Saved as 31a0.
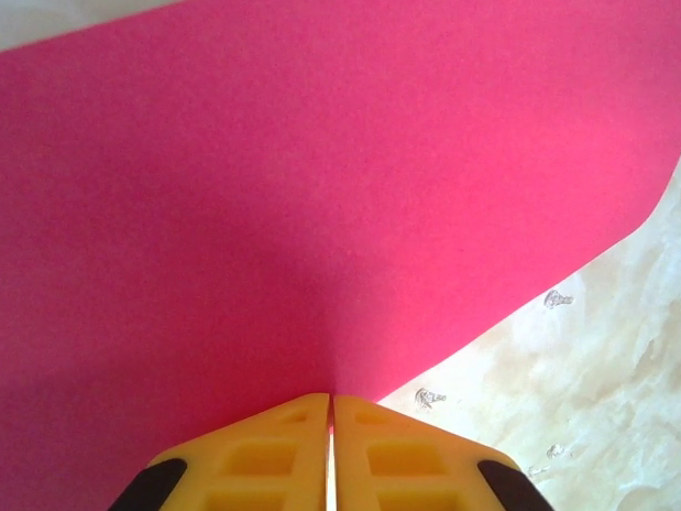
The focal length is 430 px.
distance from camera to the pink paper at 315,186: 89mm.
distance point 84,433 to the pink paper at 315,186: 67mm.
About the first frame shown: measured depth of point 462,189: 107mm.
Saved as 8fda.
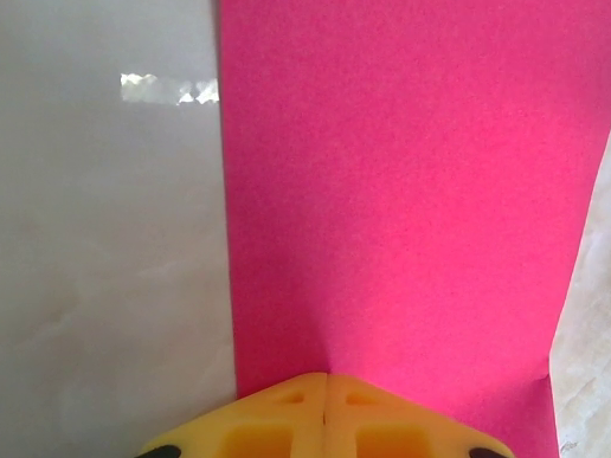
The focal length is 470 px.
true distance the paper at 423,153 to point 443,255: 24mm.
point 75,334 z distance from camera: 63mm.
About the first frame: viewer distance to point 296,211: 89mm.
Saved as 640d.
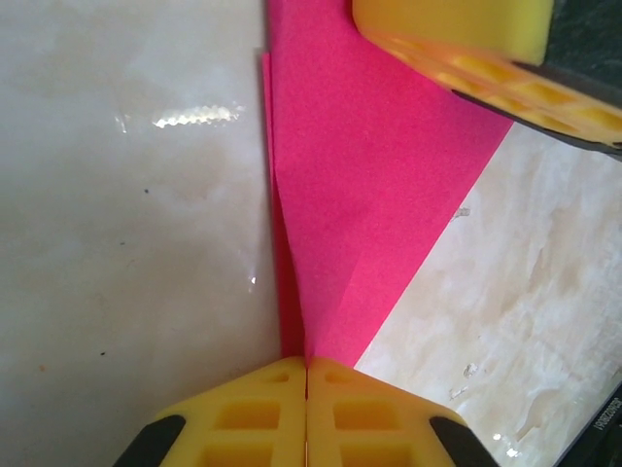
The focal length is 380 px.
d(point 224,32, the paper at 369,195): 47mm.
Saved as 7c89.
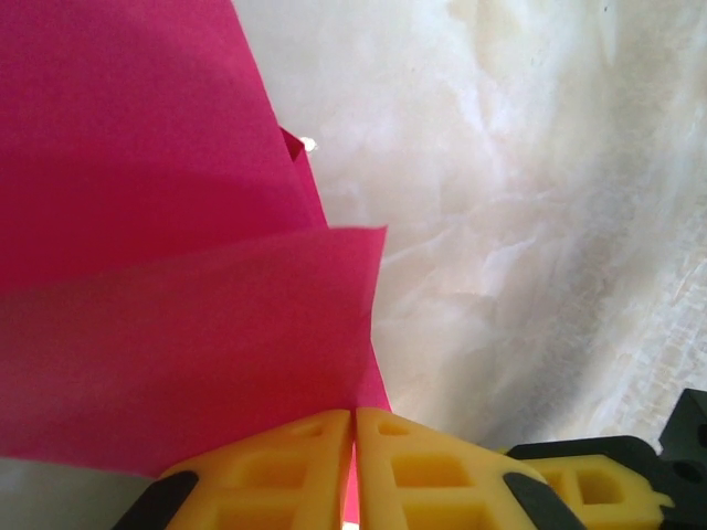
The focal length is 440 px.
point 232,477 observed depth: 64mm.
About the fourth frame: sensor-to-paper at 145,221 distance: 52mm.
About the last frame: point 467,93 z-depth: 83mm.
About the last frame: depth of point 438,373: 109mm.
